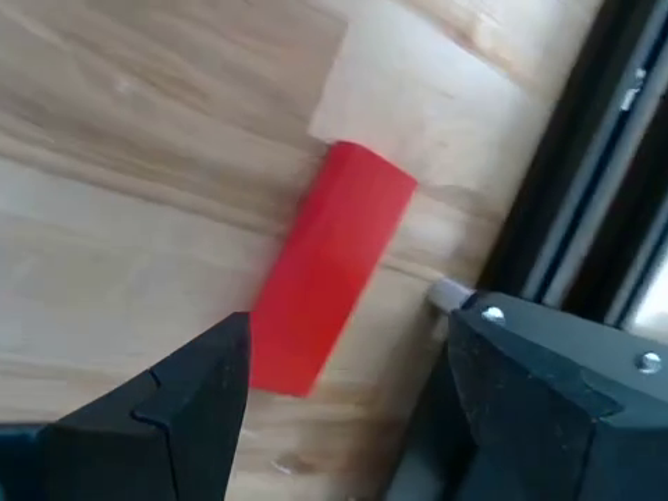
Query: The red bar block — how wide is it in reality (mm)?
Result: To fit around the red bar block, the fingers should spread 28 mm.
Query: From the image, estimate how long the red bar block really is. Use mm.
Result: The actual length of the red bar block is close to 77 mm.
